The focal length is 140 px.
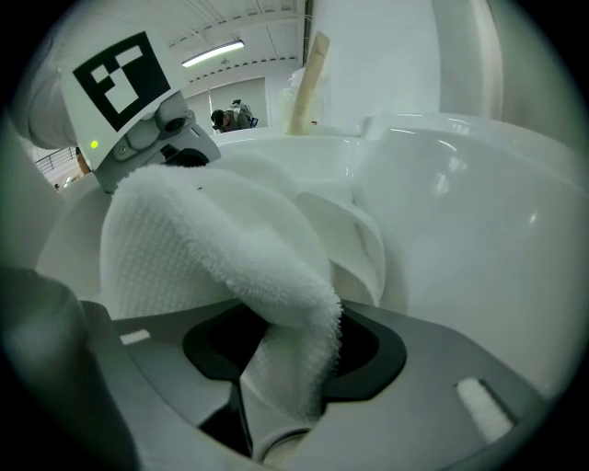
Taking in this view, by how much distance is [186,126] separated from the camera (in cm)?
9.7

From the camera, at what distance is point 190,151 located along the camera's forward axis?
10.8 cm

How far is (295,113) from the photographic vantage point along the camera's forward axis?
0.739 feet

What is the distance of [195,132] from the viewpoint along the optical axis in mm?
110

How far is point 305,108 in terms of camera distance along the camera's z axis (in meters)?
0.22

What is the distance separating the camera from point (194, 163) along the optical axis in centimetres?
12.0

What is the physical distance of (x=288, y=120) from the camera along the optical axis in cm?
23.5
